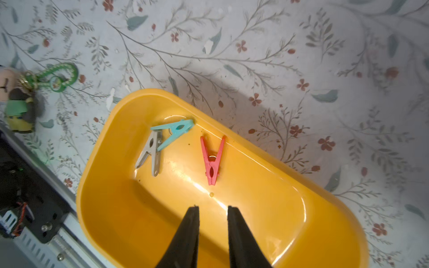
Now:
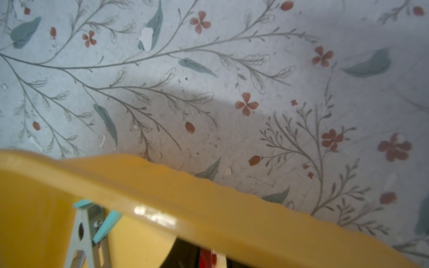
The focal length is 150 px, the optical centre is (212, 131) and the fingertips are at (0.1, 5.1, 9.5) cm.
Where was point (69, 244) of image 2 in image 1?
[143, 148]
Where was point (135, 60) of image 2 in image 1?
[199, 57]
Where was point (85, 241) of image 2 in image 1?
[153, 148]
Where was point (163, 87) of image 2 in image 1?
[211, 77]
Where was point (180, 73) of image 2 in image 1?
[222, 72]
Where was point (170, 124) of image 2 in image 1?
[210, 99]
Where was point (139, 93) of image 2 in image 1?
[196, 77]
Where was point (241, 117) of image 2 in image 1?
[250, 106]
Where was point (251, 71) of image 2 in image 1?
[262, 82]
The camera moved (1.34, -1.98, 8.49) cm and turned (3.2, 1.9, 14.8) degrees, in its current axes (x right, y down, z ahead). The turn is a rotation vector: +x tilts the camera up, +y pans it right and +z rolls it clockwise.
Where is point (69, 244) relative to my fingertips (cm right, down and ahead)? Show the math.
Match in image 1: (143, 148)
Lens distortion: small
With the camera's turn undone = (143, 148) rotated by (-3.2, -1.9, -14.8) degrees = (144, 175)
Disparity in x = 144 - 69 = 75 px
Pixels from centre = 144 - 212 = -68 px
Depth = (focal length * move right - pixels from centre * move ahead) / disparity = (150 * 1.34 - (-68) * 8.49) / 75 = (201 - (-577.32)) / 75 = 778.32 / 75 = 10.4 cm
Right of the camera: about -9.9 cm
Down from the camera: about 7.4 cm
From the fingertips = (right, down, depth) - fingertips = (-9.9, 7.4, 10.4) - (0.1, 5.1, 9.5) = (-10.0, 2.3, 0.9) cm
Between the fingers? no
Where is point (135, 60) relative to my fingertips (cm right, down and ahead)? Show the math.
Match in image 1: (199, 57)
Lens distortion: small, but non-square pixels can throw off triangulation
Depth: about 11.3 cm
Right of the camera: about -5.8 cm
Down from the camera: about -5.0 cm
From the fingertips = (right, down, depth) - fingertips = (-5.8, -5.0, 11.3) - (0.1, 5.1, 9.5) = (-5.9, -10.1, 1.8) cm
Between the fingers? no
